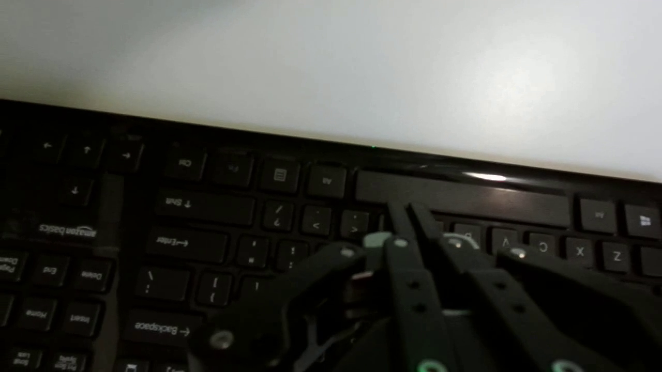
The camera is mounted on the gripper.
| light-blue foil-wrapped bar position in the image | Not in view |
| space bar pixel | (x=465, y=198) |
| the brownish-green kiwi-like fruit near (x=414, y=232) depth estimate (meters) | No brownish-green kiwi-like fruit in view |
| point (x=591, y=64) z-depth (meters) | 0.232 |
